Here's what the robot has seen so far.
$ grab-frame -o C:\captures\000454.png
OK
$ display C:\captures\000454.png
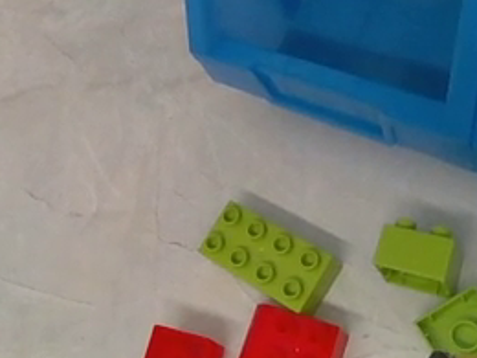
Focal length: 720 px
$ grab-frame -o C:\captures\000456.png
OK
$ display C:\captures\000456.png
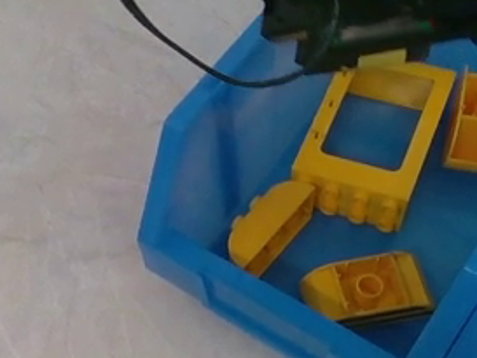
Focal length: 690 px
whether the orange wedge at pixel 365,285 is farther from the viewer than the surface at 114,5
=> No
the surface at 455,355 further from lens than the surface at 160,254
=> No
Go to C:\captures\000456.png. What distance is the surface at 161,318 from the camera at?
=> 384 mm
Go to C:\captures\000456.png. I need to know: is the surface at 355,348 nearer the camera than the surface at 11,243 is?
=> Yes
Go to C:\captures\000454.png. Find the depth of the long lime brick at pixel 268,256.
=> 357 mm
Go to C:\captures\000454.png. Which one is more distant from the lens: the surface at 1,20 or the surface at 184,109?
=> The surface at 1,20
